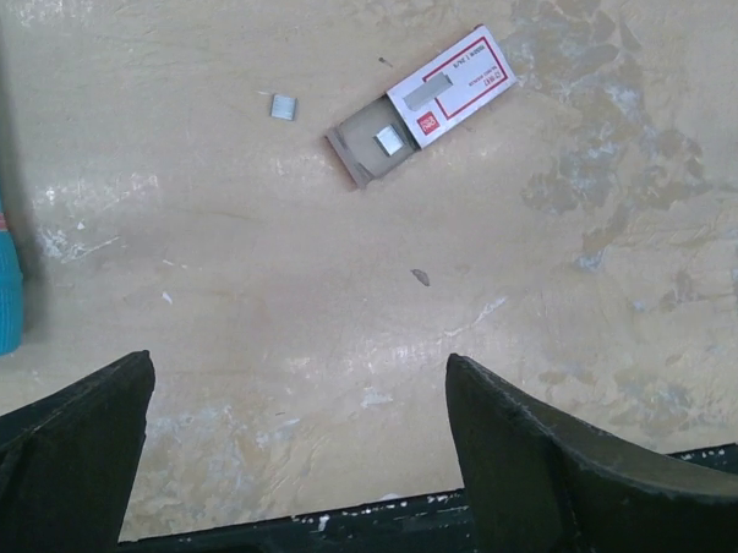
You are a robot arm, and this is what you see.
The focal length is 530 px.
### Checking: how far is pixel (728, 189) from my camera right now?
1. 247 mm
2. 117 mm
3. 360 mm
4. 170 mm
3

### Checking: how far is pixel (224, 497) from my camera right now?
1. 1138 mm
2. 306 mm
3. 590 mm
2

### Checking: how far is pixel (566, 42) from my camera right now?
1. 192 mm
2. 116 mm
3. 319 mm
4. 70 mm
3

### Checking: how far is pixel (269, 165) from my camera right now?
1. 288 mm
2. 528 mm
1

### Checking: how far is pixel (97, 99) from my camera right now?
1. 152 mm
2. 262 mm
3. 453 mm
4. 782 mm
2

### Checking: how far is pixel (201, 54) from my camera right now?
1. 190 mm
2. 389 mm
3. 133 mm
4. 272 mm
4

